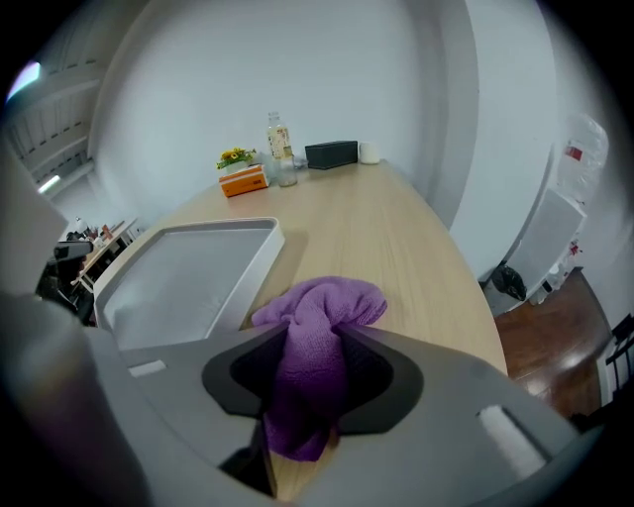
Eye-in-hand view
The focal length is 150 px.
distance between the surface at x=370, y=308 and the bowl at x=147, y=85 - Bowl not visible
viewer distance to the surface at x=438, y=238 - 182 mm
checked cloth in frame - No
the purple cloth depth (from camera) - 104 mm
